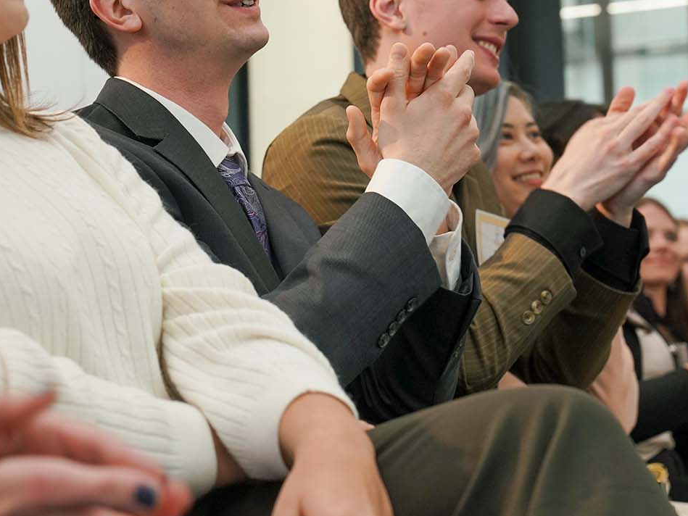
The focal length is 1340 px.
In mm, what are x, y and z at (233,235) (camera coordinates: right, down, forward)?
(-146, -30, 1759)

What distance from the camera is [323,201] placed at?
220cm

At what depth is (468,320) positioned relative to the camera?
67.0 inches

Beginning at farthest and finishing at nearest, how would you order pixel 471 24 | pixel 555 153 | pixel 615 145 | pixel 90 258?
1. pixel 555 153
2. pixel 471 24
3. pixel 615 145
4. pixel 90 258

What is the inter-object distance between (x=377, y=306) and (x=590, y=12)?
390cm

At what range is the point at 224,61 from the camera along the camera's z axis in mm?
2209

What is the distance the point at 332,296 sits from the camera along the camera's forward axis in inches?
58.5

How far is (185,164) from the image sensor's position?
1.83m

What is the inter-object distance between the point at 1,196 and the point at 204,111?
0.96m

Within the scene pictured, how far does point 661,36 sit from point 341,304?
3872 millimetres

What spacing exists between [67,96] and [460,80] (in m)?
3.29

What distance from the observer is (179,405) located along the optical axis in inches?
47.0

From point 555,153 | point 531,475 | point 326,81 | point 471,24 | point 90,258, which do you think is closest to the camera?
point 531,475

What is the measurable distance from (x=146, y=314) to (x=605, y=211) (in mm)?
1093

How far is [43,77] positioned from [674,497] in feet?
9.68

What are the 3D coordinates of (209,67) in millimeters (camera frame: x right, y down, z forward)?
(-221, -315, 2206)

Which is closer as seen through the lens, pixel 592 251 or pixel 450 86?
pixel 450 86

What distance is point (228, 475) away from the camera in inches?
48.3

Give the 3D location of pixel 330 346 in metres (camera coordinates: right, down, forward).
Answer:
(-0.01, 0.10, 1.47)

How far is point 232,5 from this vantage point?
7.34 ft

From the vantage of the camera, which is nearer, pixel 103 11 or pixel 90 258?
pixel 90 258

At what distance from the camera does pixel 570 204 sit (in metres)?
2.05

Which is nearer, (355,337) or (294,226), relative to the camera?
(355,337)
